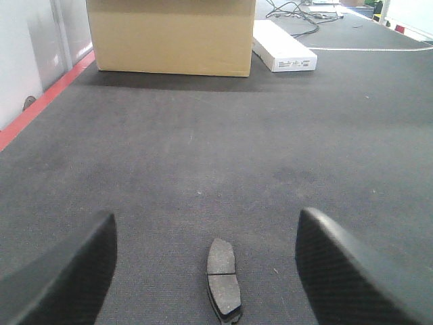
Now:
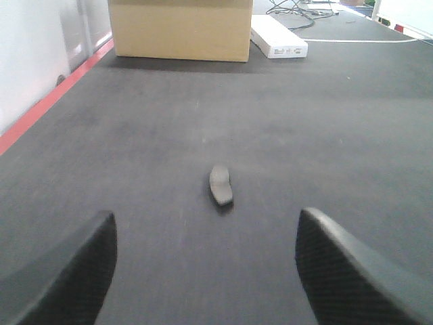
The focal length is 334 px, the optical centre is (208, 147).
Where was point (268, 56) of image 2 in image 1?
[272, 69]
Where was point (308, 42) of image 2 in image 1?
[316, 53]
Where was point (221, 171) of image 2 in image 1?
[223, 251]
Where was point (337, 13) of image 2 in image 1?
[341, 17]
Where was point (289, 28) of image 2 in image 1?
[292, 35]
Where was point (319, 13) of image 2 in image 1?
[323, 17]
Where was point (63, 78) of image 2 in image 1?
[33, 100]
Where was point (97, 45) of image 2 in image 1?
[77, 55]
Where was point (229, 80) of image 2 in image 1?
[229, 101]
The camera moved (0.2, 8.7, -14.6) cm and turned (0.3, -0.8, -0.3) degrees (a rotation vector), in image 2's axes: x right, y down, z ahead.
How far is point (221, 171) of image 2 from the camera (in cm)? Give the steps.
Same point in image 1: (223, 251)
Lens distortion: small
With the camera's turn undone = (223, 251) rotated by (-0.3, 0.8, 0.3) degrees = (227, 253)
Disparity in y = 253 - 171 = 82 px
Pixels from centre = 253 - 147 = 106 px
Depth = (focal length * move down - pixels from centre * move ahead) / disparity = (334 * 8.7 - 106 * (-14.6)) / 82 = (2905.8 - (-1547.6)) / 82 = 4453.4 / 82 = 54.3 cm
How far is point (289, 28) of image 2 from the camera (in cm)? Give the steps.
Same point in image 1: (292, 35)
Lens distortion: small
With the camera's turn undone = (292, 35) rotated by (-0.3, 0.8, 0.3) degrees = (297, 37)
Disparity in y = 37 - 28 = 9 px, too small to triangulate
Estimated depth ~ 158.9 cm
